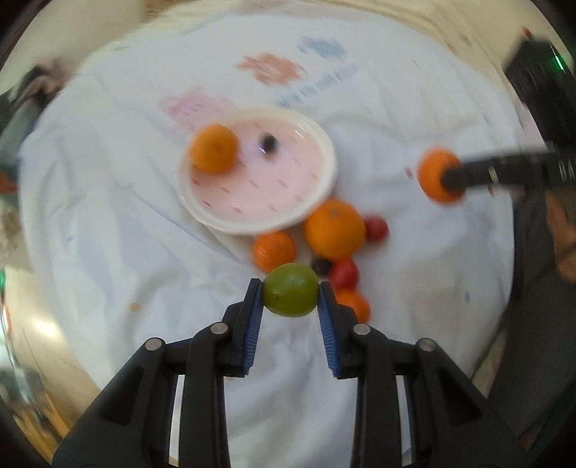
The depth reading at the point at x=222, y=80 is 33.6 cm.
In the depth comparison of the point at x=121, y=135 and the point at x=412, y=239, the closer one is the point at x=412, y=239.
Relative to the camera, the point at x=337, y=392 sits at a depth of 17.2 cm.
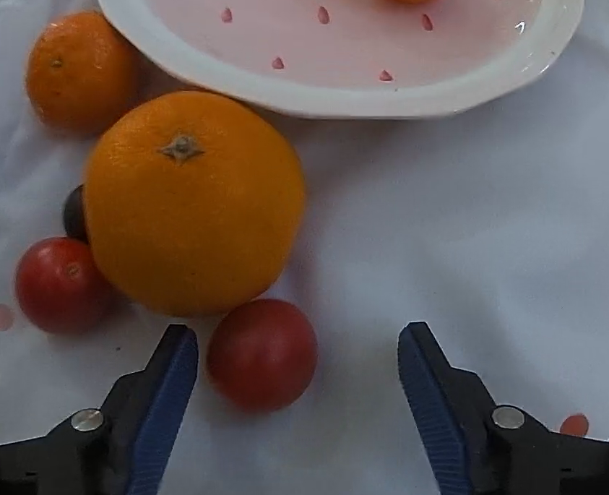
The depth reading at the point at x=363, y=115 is 11.5 cm.
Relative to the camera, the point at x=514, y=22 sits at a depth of 13.7 cm.
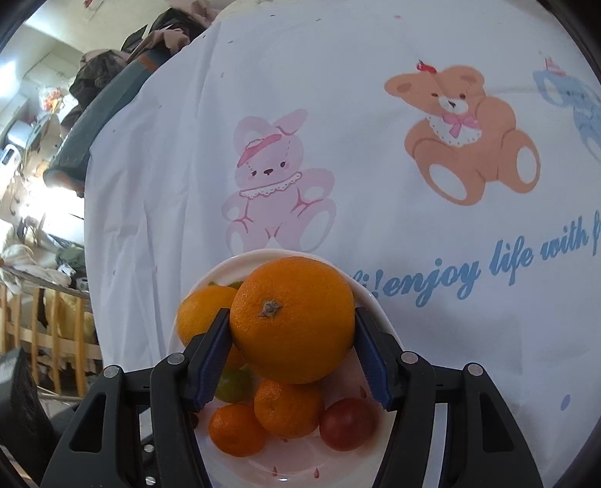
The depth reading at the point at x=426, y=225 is 12.2 cm.
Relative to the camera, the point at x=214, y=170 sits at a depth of 23.4 cm.
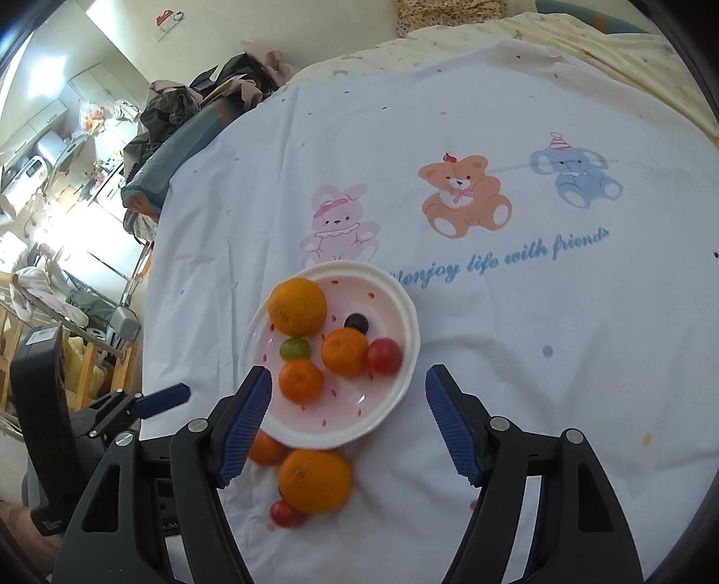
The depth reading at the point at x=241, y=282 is 37.0 cm.
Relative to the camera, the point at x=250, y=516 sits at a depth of 20.9 cm.
